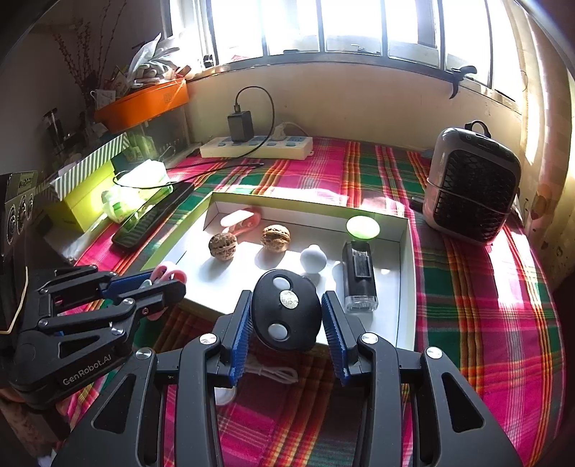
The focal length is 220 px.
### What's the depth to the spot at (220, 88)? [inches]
About 18.3in.

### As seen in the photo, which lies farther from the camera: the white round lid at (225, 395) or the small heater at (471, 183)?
I'd go with the small heater.

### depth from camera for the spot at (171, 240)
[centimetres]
That's 21.9cm.

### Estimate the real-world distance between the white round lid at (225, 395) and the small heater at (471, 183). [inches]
11.7in

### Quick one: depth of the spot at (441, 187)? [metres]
I'd estimate 0.196m.

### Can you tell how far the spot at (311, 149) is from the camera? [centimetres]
Maybe 43.0cm.

